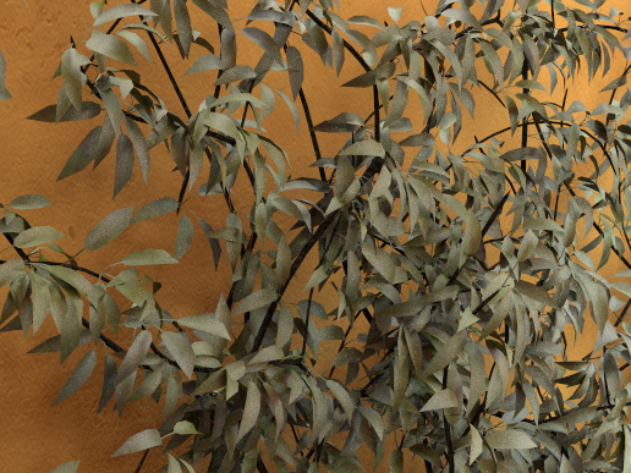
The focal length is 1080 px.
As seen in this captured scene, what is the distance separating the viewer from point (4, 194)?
152cm

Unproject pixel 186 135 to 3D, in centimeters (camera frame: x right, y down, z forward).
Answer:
(-16, -13, 134)

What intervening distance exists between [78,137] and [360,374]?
680mm

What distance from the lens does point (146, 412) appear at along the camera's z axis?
5.48 feet

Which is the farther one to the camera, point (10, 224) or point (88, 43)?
point (10, 224)

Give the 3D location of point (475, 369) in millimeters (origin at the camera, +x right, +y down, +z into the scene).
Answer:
(198, 166, 1350)

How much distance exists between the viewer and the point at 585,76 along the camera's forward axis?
7.67 ft

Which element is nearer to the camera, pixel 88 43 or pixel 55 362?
pixel 88 43

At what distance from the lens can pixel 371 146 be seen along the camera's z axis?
152 cm

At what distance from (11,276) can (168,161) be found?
54 centimetres

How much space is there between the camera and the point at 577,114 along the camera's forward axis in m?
2.32

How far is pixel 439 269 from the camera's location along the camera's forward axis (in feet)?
5.49

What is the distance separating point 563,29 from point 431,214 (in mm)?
503

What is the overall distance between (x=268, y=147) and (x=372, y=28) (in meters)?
0.57

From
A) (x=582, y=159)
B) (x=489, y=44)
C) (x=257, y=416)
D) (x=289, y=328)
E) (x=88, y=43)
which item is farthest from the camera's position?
(x=582, y=159)

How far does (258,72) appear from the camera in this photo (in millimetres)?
1510

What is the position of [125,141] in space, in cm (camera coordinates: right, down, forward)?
(-23, -12, 131)

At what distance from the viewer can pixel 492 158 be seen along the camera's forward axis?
1709mm

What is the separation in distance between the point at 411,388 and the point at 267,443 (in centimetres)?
23

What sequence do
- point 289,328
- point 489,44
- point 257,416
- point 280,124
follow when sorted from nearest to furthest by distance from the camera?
point 257,416 < point 289,328 < point 489,44 < point 280,124

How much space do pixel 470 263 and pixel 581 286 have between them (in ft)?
1.00

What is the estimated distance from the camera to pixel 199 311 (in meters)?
1.73

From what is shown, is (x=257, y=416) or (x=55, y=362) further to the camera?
(x=55, y=362)
